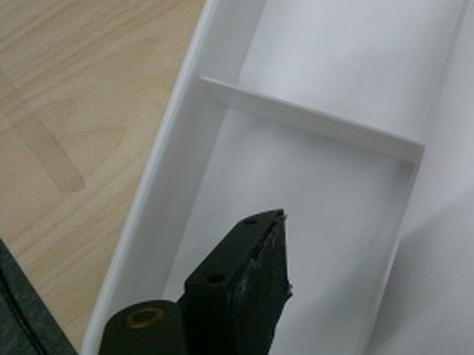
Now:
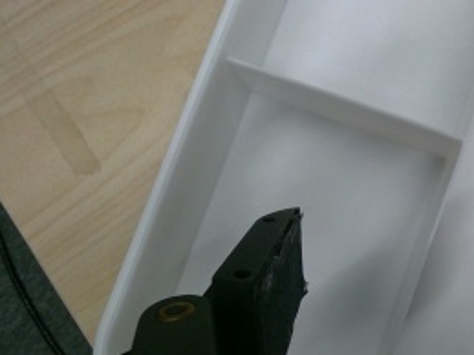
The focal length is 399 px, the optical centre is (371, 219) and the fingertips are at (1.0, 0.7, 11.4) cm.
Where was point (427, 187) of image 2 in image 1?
[398, 191]
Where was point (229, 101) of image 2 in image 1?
[205, 117]
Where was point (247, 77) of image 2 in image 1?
[222, 94]
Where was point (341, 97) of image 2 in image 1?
[309, 111]
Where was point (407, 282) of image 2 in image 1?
[381, 284]
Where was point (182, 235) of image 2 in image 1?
[163, 246]
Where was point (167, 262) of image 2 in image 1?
[149, 273]
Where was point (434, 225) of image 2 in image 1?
[401, 228]
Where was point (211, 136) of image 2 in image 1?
[188, 150]
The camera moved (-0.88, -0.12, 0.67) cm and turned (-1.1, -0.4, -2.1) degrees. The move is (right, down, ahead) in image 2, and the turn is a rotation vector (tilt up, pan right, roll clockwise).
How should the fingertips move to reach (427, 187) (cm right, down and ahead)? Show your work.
Match in image 1: (398, 191)
Lens distortion: small
Without the rotation = (398, 191) rotated by (1.1, 0.4, 2.1) degrees = (402, 184)
Shift in x = 402 - 427 = -25 px
Pixels from centre = 402 - 371 = 31 px
Depth = (focal length * move right - pixels from centre * move ahead) / shift = (399 * (-0.88) - 31 * 0.67) / (-25) = (-351.12 - 20.77) / (-25) = -371.89 / (-25) = 14.9 cm
Right of the camera = (x - centre x) * depth / focal length = (427 - 371) * 14.9 / 399 = 2.1 cm
Down from the camera = (y - centre y) * depth / focal length = (187 - 219) * 14.9 / 399 = -1.2 cm
Offset = (right, down, depth) - fingertips = (2.1, -1.2, 14.9) - (1.0, 0.7, 11.4) = (1.1, -1.9, 3.5) cm
Between the fingers? no
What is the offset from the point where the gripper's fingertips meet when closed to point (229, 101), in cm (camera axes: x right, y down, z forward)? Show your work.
Match in image 1: (205, 117)
Lens distortion: small
Without the rotation = (205, 117) rotated by (1.1, 0.4, 2.1) degrees = (211, 103)
Shift in x = 211 - 229 = -18 px
Pixels from centre = 211 - 371 = -160 px
Depth = (focal length * move right - pixels from centre * move ahead) / shift = (399 * (-0.88) - (-160) * 0.67) / (-18) = (-351.12 - (-107.2)) / (-18) = -243.92 / (-18) = 13.6 cm
Right of the camera = (x - centre x) * depth / focal length = (229 - 371) * 13.6 / 399 = -4.8 cm
Down from the camera = (y - centre y) * depth / focal length = (101 - 219) * 13.6 / 399 = -4.0 cm
Offset = (right, down, depth) - fingertips = (-4.8, -4.0, 13.6) - (1.0, 0.7, 11.4) = (-5.8, -4.7, 2.2) cm
Between the fingers? no
